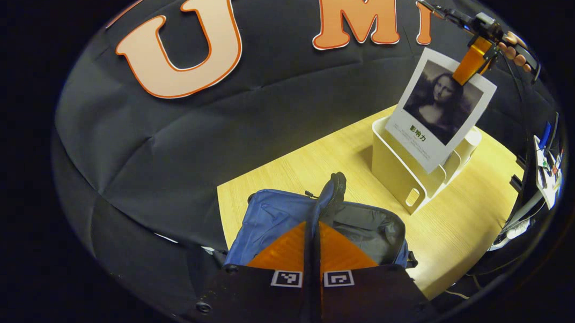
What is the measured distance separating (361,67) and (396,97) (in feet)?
1.02

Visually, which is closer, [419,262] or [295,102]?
[419,262]

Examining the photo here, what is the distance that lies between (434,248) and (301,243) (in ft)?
1.45

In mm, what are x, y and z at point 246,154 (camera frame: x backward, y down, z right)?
(-575, -26, -141)

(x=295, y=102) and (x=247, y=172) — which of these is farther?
(x=247, y=172)

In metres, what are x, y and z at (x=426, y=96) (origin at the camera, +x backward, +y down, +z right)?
(-0.219, -0.138, 0.255)

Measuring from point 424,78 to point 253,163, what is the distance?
0.59m

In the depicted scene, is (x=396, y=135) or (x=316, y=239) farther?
(x=396, y=135)

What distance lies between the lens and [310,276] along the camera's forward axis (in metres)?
0.07

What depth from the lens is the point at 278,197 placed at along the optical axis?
40.0 centimetres

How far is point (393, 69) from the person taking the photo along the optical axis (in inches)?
18.42

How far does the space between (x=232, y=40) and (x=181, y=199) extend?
583mm

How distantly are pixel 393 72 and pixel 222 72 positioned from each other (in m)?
0.60

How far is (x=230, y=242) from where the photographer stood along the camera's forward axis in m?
0.47

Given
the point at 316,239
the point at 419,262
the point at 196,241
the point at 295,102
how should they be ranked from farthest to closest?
1. the point at 196,241
2. the point at 295,102
3. the point at 419,262
4. the point at 316,239

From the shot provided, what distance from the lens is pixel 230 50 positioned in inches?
11.10

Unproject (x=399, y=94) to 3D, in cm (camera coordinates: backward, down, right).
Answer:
(-59.8, -34.4, 50.2)

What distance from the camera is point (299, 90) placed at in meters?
0.44

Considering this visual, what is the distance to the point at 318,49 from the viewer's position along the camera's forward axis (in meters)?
0.34

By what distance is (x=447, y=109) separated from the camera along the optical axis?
18.2cm

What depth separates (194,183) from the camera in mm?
561

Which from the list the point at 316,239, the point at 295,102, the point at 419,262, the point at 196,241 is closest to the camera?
the point at 316,239

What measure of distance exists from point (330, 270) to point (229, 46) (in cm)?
42.6
